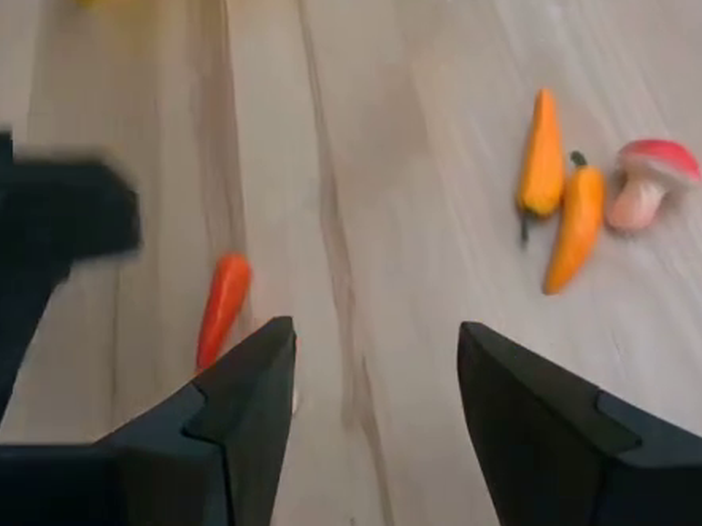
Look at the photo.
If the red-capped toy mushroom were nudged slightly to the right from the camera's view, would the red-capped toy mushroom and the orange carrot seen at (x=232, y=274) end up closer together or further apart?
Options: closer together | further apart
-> further apart
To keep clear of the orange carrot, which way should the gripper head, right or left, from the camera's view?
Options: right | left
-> right
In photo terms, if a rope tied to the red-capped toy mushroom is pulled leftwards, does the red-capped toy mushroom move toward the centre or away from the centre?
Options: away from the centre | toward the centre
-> toward the centre
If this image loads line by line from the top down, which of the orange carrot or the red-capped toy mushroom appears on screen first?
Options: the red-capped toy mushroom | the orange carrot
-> the red-capped toy mushroom
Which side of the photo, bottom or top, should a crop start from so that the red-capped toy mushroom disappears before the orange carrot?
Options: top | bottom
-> top
